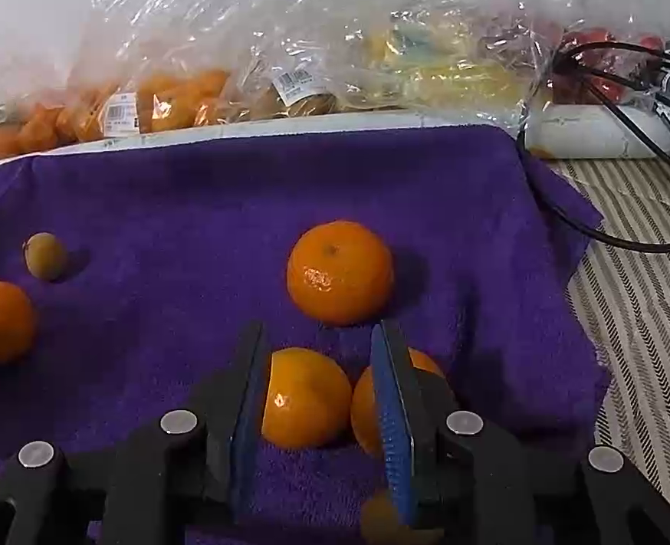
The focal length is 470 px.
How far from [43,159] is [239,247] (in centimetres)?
18.1

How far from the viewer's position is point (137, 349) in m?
0.199

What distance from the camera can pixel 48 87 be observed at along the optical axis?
1.321ft

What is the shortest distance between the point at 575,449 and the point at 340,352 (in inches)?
3.85

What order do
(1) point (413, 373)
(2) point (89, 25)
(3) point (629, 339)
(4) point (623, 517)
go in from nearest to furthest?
(4) point (623, 517) → (1) point (413, 373) → (3) point (629, 339) → (2) point (89, 25)

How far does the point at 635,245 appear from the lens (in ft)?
0.590

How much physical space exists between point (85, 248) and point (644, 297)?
11.84 inches

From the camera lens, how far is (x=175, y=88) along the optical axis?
33.8cm

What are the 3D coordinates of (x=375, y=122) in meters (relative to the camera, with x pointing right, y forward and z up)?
(0.023, 0.250, 0.082)

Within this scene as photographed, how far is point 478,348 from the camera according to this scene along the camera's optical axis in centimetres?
16.4

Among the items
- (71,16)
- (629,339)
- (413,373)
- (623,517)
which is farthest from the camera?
(71,16)

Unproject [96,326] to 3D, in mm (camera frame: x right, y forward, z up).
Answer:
(-117, 212, -30)

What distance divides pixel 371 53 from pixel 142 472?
0.277 metres

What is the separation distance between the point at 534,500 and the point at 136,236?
0.248 m

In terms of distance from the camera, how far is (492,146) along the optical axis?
0.214 m

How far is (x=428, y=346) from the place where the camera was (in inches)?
6.86

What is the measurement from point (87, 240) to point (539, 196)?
0.258m

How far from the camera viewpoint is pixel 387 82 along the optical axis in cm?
26.9

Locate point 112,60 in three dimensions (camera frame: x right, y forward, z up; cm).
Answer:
(-19.9, 35.4, 18.4)

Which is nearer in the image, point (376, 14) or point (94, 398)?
point (94, 398)

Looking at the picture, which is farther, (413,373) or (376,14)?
(376,14)

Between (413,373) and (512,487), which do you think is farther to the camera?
(413,373)

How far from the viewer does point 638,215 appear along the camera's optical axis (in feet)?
0.696
